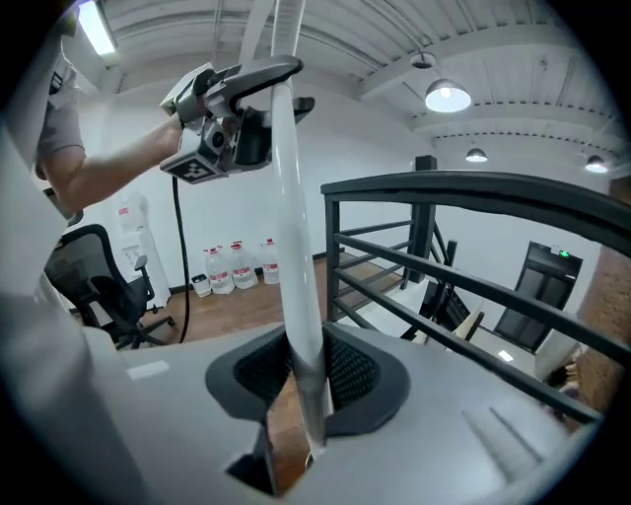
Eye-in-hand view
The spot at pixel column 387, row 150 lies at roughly 2470 mm from the camera.
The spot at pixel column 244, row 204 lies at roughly 1671 mm from the camera.
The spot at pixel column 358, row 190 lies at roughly 479 mm from the camera.
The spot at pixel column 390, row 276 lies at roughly 1433 mm from the camera.
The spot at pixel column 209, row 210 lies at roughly 1500 mm from the camera.
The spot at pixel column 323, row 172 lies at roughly 2004 mm from the camera.
